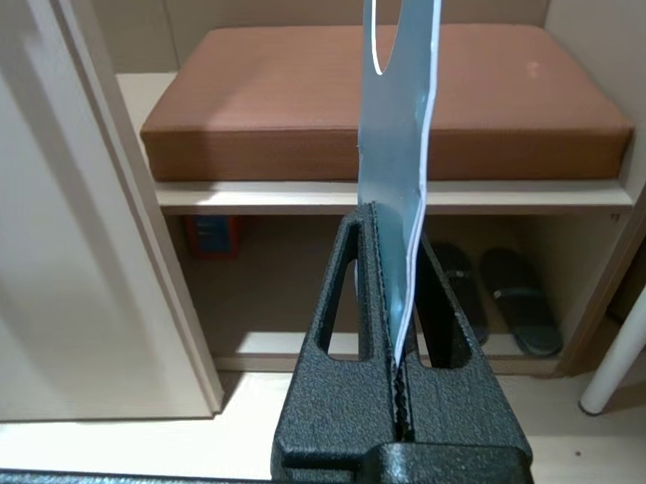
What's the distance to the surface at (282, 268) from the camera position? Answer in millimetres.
1069 millimetres
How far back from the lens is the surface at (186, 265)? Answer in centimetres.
108.2 centimetres
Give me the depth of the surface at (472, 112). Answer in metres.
0.654 metres
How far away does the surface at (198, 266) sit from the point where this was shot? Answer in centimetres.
108.4 centimetres
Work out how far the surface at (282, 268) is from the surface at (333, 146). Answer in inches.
18.2 inches
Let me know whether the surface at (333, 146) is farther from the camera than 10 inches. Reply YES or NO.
YES
